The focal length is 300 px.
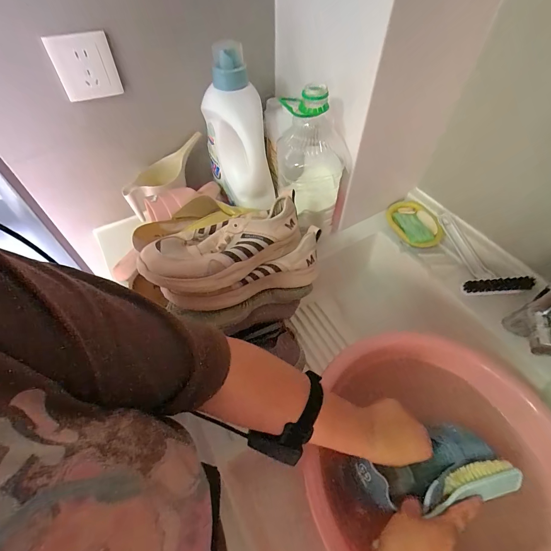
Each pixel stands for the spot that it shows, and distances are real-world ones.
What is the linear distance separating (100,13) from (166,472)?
1.549ft

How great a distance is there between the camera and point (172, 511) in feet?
0.657

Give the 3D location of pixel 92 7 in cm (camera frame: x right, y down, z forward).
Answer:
(-20.4, -30.0, 33.9)

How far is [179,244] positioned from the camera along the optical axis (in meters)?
0.427

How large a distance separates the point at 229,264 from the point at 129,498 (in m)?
0.285

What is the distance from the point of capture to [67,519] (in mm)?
155

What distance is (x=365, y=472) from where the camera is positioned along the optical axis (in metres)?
0.418

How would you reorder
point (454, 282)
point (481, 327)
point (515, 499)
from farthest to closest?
1. point (454, 282)
2. point (481, 327)
3. point (515, 499)

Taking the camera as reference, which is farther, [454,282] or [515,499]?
[454,282]

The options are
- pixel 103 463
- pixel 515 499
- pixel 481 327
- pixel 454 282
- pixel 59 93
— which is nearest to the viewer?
pixel 103 463

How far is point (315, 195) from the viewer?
573mm

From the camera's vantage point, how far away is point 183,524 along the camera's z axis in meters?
0.205

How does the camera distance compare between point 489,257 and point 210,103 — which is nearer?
point 210,103

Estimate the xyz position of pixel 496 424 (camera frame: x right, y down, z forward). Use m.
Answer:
(0.343, 0.231, 0.471)

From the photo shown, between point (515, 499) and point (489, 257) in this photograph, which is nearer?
point (515, 499)

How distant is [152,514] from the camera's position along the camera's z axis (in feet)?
0.621

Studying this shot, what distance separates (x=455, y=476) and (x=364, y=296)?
360 mm

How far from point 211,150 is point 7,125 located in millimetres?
405

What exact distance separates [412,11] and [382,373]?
0.547 metres

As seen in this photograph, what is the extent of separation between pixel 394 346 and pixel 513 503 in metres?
0.251

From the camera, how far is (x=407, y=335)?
0.531 meters

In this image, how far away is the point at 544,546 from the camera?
1.248 feet

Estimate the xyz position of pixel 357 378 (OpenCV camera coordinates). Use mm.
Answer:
(149, 188, 550)
